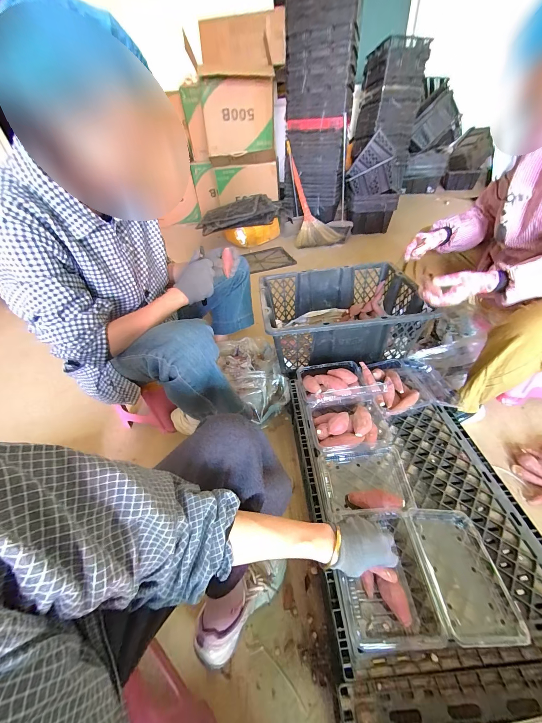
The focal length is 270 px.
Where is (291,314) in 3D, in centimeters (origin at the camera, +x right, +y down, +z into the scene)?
(8.2, -19.2, 108.3)

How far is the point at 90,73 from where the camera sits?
42.0 cm

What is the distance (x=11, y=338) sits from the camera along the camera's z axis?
1883mm

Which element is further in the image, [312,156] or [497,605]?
[312,156]

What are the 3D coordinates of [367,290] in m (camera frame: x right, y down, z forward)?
(0.381, -0.278, 1.052)

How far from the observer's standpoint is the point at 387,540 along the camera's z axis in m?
0.412

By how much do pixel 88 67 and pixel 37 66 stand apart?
0.147 m

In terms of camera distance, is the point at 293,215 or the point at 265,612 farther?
the point at 293,215

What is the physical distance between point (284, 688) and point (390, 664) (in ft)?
0.915

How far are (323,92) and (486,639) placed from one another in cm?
301.7

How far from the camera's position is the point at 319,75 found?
6.646 feet

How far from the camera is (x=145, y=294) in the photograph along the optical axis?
2.278 ft

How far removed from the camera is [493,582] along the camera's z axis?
441mm

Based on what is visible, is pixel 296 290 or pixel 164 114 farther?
pixel 296 290

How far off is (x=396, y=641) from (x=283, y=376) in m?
0.680

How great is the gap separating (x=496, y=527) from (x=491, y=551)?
4.8cm

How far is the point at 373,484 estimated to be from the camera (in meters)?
0.575

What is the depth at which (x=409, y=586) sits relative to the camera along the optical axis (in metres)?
0.448

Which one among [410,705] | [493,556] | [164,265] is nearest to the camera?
[410,705]

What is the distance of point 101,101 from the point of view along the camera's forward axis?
45.7 cm

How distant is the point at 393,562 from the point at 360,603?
0.313 ft

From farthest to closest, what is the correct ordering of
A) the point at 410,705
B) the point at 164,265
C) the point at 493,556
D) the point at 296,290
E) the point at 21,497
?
the point at 296,290 → the point at 164,265 → the point at 493,556 → the point at 410,705 → the point at 21,497

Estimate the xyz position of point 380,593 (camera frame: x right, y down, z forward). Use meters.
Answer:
(0.175, 0.372, 0.429)
